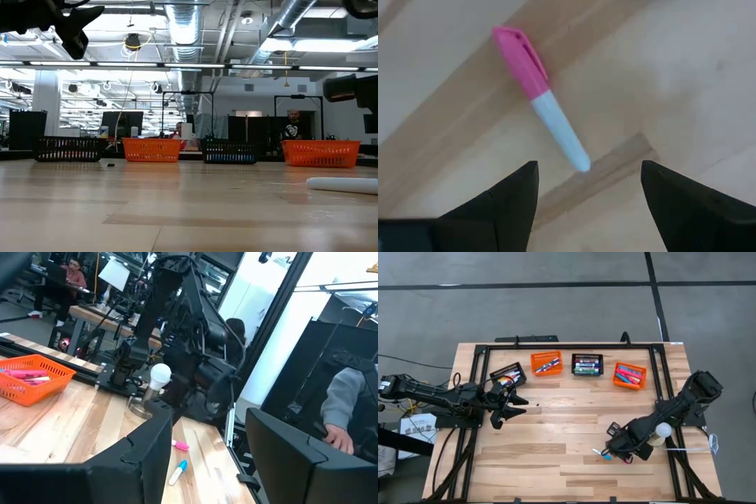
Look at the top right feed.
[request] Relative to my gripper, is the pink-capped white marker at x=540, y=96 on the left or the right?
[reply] Hmm, left.
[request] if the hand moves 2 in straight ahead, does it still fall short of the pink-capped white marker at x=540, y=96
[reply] Nope
